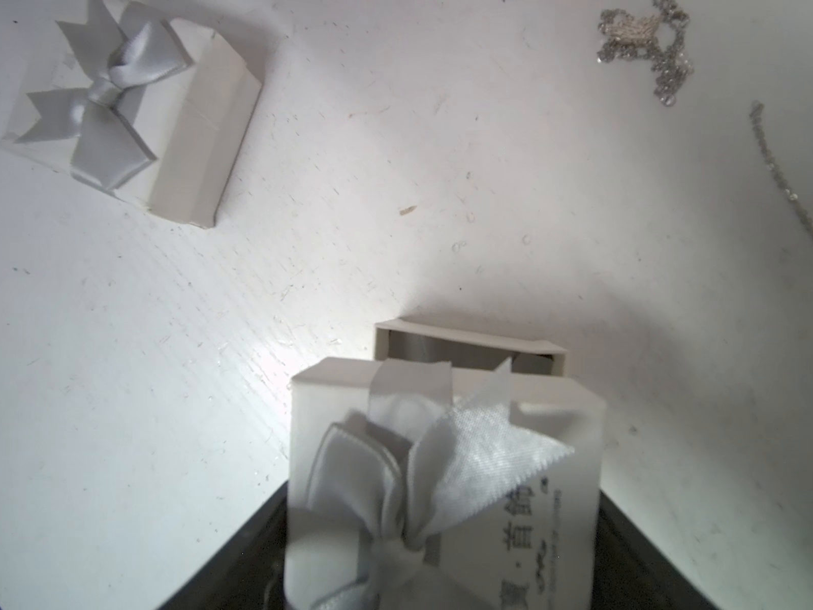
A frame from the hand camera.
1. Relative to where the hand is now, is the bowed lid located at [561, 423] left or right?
Right
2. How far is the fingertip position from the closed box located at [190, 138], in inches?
Approximately 6.3 in
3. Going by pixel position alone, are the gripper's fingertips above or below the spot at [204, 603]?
Above
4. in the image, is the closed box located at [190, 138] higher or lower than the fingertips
Higher
